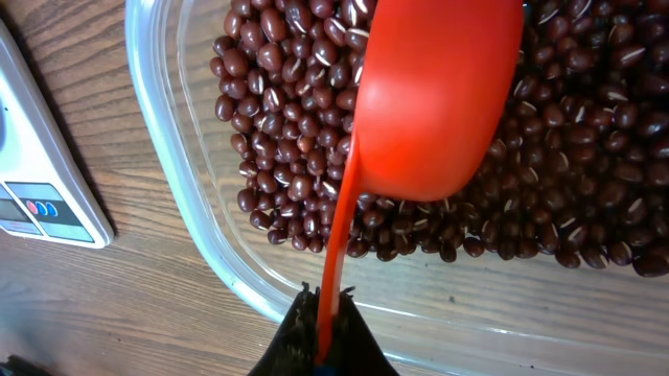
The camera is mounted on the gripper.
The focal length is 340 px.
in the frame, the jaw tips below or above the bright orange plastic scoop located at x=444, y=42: below
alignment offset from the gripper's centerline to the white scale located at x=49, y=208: 8 in left, then 2 in down
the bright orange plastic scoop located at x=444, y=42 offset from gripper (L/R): 1 in right
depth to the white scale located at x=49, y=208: 10 in
